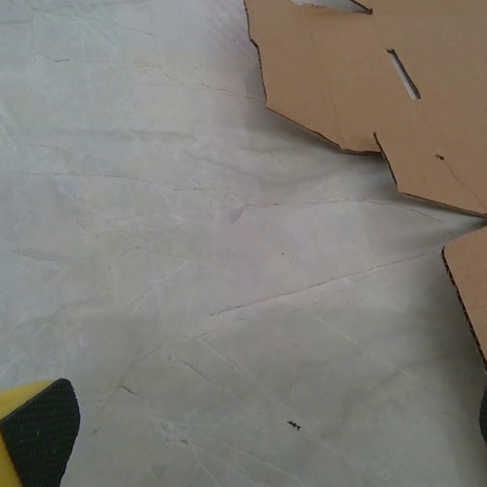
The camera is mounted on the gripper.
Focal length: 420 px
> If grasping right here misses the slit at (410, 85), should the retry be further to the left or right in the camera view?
right
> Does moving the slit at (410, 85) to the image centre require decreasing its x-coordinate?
yes
